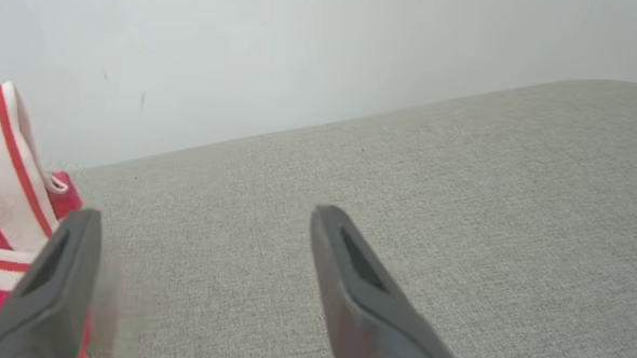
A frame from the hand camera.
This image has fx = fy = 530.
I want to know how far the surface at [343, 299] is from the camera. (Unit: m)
0.088 metres
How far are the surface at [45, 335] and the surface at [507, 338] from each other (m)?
0.205 metres
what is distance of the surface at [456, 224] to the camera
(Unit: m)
0.303 metres
